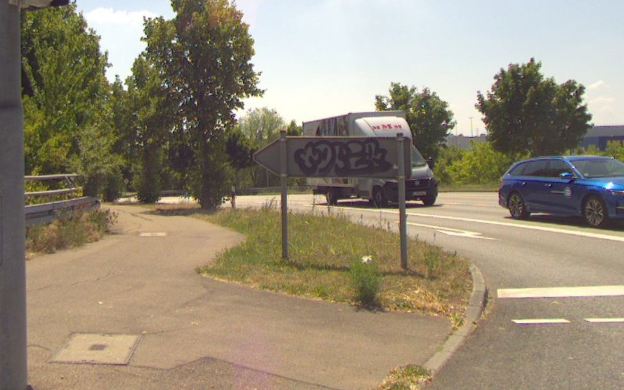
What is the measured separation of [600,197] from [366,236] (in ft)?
22.1

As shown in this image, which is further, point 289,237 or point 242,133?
point 242,133

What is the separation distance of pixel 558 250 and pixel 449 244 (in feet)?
5.47

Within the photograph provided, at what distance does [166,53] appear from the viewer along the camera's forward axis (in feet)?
76.5

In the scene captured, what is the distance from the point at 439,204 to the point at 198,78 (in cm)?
923

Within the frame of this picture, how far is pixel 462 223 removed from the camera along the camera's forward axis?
16366mm

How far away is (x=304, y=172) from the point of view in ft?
29.9

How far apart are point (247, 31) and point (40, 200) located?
1459 cm

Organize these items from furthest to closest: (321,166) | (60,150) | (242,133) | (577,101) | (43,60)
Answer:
(242,133) → (577,101) → (43,60) → (60,150) → (321,166)

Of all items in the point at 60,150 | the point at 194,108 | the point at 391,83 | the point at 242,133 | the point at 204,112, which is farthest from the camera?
the point at 242,133

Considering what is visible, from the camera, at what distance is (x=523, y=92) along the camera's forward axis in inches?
1978

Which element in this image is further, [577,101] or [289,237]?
[577,101]

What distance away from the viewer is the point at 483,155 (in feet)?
249

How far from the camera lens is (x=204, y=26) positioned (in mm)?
23268

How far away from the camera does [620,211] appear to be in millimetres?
14925

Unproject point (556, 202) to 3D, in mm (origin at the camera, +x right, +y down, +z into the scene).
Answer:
(5276, 85, 16712)

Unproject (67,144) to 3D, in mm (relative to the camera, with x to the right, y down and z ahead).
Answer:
(-5428, -1058, 14899)

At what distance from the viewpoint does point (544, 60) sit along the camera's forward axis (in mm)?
51910

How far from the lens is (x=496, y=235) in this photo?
13.6 metres

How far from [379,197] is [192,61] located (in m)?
8.81

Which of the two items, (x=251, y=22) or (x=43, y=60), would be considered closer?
(x=43, y=60)

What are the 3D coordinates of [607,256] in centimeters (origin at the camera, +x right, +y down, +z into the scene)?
(398, 78, 1061)

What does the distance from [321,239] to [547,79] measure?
141 feet
